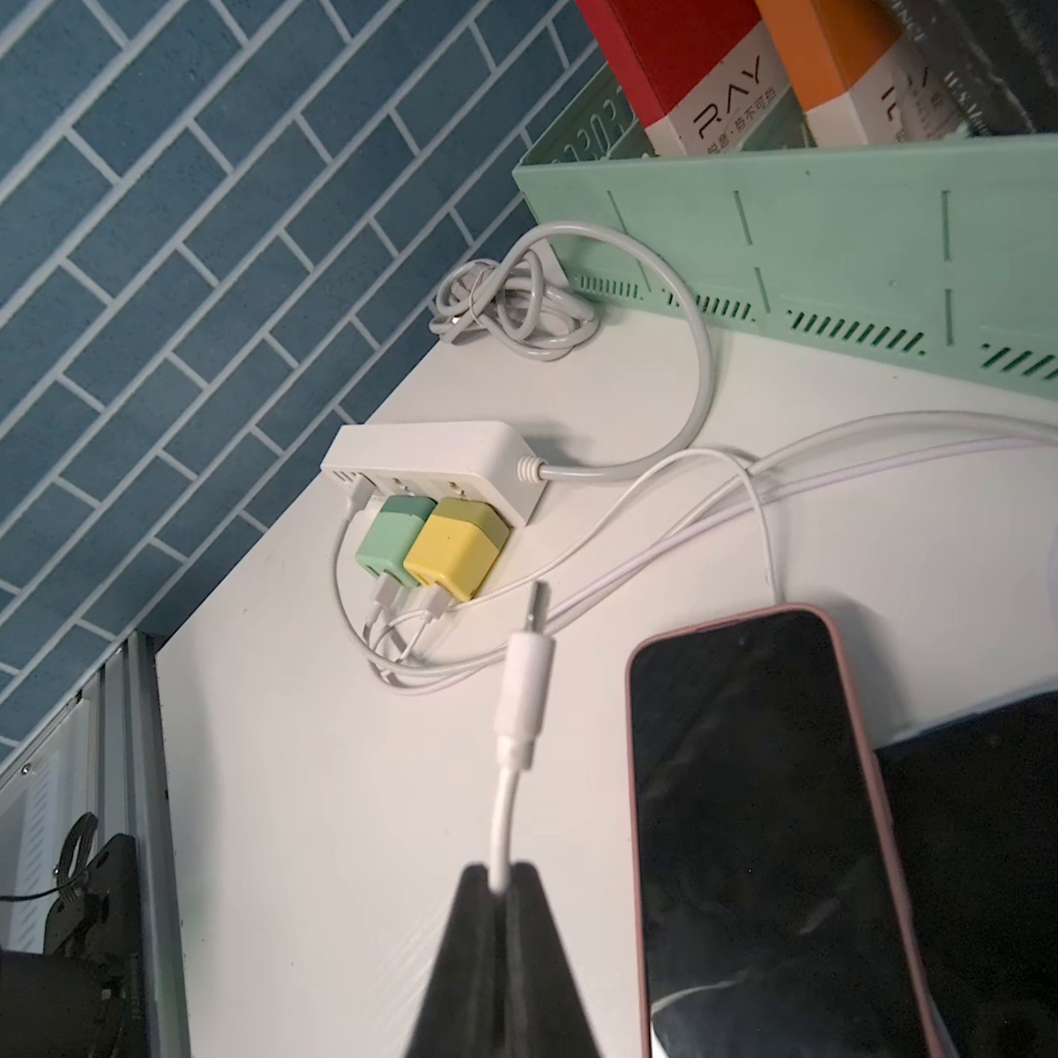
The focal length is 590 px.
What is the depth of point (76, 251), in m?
0.397
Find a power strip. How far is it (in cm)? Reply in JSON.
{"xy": [443, 460], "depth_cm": 30.4}
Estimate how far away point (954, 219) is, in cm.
18.4
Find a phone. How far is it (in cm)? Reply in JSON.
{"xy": [778, 945], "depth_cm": 16.4}
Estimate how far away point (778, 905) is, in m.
0.169
